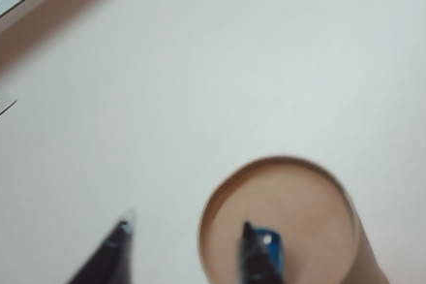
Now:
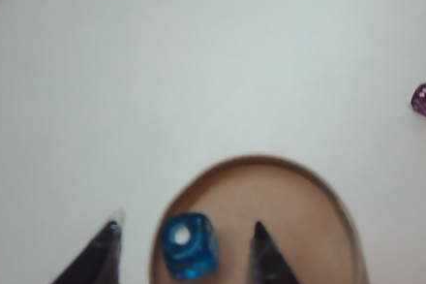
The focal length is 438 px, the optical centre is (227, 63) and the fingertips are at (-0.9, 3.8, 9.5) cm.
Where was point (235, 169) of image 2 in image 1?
[263, 167]
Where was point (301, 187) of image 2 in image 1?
[317, 182]
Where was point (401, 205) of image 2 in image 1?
[419, 216]
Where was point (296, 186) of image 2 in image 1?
[313, 181]
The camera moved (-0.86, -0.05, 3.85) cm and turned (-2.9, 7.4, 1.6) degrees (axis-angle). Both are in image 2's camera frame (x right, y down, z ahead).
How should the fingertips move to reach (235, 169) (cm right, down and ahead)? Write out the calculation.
In image 1: (263, 167)
Lens distortion: small
With the camera's turn undone = (263, 167) rotated by (2.9, -7.4, -1.6) degrees = (209, 143)
Shift in x = 209 - 235 = -26 px
Pixels from centre = 209 - 227 = -18 px
Depth = (focal length * move right - pixels from centre * move ahead) / shift = (438 * (-0.86) - (-18) * 3.85) / (-26) = (-376.68 - (-69.3)) / (-26) = -307.38 / (-26) = 11.8 cm
Right of the camera = (x - centre x) * depth / focal length = (235 - 227) * 11.8 / 438 = 0.2 cm
Down from the camera = (y - centre y) * depth / focal length = (169 - 63) * 11.8 / 438 = 2.9 cm
From the fingertips = (right, down, depth) - fingertips = (0.2, 2.9, 11.8) - (-0.9, 3.8, 9.5) = (1.1, -0.9, 2.3) cm
Between the fingers? no
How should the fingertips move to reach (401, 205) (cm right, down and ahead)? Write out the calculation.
In image 1: (419, 216)
Lens distortion: small
With the camera's turn undone = (419, 216) rotated by (2.9, -7.4, -1.6) degrees = (356, 181)
Shift in x = 356 - 401 = -45 px
Pixels from centre = 356 - 227 = 129 px
Depth = (focal length * move right - pixels from centre * move ahead) / shift = (438 * (-0.86) - 129 * 3.85) / (-45) = (-376.68 - 496.65) / (-45) = -873.33 / (-45) = 19.4 cm
Right of the camera = (x - centre x) * depth / focal length = (401 - 227) * 19.4 / 438 = 7.7 cm
Down from the camera = (y - centre y) * depth / focal length = (205 - 63) * 19.4 / 438 = 6.3 cm
From the fingertips = (right, down, depth) - fingertips = (7.7, 6.3, 19.4) - (-0.9, 3.8, 9.5) = (8.6, 2.5, 9.9) cm
Between the fingers? no
